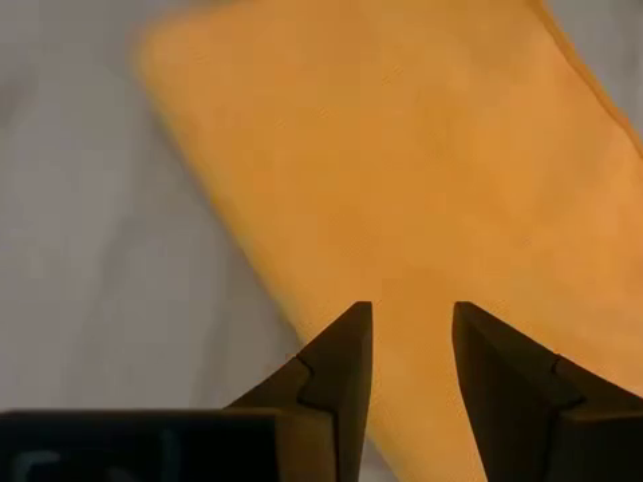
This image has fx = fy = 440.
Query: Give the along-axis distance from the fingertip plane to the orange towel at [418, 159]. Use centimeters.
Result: 10.6 cm
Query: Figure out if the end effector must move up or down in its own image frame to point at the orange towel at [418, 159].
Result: Up
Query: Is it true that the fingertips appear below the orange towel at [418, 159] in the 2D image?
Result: Yes
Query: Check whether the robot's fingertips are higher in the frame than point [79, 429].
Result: Yes
